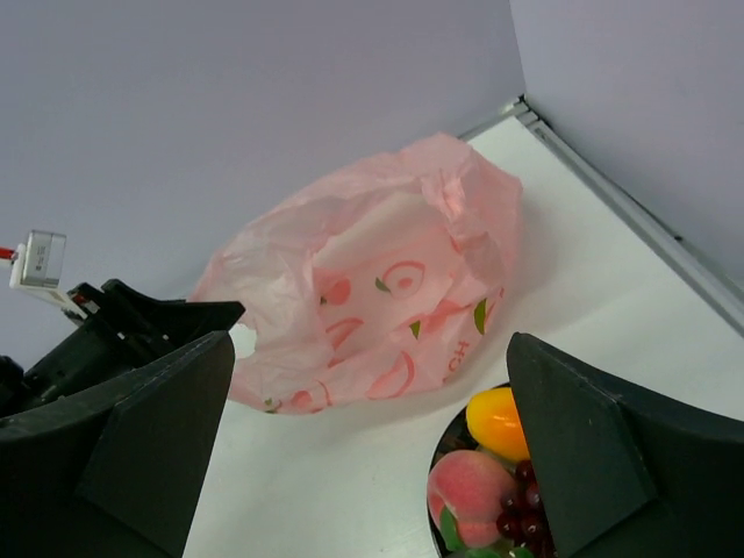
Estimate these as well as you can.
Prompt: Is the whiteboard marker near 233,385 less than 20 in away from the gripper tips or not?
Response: not in the image

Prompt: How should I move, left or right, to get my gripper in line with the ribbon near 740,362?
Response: not in view

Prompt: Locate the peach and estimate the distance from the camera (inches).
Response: 471,493, 14.6 in

